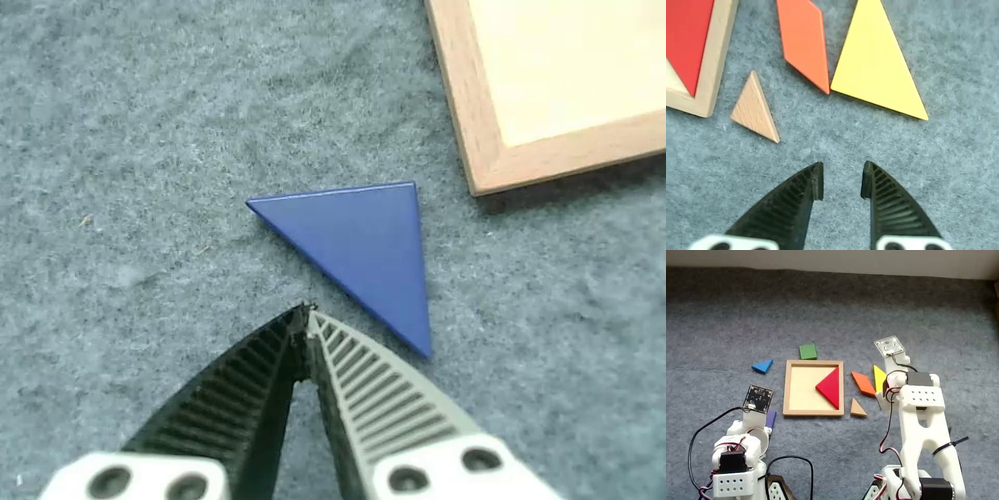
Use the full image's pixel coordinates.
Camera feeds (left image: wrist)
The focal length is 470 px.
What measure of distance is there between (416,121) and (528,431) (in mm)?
87

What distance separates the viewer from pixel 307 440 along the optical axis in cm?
13.2

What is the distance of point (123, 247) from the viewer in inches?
5.66

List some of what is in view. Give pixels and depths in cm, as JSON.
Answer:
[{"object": "square wooden tray", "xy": [457, 112], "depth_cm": 12.1}]

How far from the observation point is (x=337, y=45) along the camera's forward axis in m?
0.14

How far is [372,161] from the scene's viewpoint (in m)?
0.13

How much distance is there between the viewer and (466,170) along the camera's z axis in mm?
121

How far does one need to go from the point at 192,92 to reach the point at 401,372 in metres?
0.10

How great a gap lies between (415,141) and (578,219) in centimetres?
4.8

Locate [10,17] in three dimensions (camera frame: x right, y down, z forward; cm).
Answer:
(-10.8, -7.8, 15.6)

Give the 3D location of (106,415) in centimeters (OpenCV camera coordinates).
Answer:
(-6.8, 4.9, 14.2)

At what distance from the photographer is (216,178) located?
0.14 metres

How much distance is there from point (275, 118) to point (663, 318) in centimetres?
11.6

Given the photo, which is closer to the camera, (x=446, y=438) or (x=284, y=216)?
(x=446, y=438)

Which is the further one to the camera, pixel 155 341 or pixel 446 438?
pixel 155 341

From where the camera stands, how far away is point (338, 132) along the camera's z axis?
0.14 m

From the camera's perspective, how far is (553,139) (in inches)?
4.60

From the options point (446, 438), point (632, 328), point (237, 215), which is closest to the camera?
point (446, 438)
